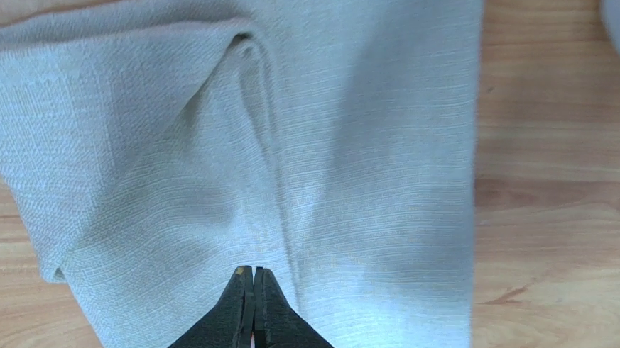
How much approach distance remains between the fingertips and the napkin at pixel <372, 153>? Round it.
Answer:
6 cm
If the jaws kept going straight ahead, would they pass within 2 cm of the napkin at pixel <372, 153>? Reply YES or NO.
Answer:
NO
